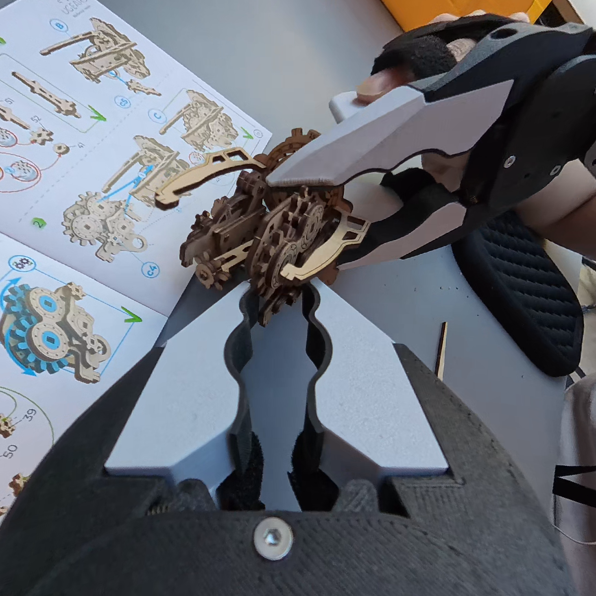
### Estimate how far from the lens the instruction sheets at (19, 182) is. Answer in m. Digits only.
0.137

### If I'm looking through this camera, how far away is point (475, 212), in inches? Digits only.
7.5

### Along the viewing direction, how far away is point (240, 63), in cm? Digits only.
24.1

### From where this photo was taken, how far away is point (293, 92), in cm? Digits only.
26.3

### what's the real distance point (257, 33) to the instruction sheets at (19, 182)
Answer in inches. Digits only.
8.6

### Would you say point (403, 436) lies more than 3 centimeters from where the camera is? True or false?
True

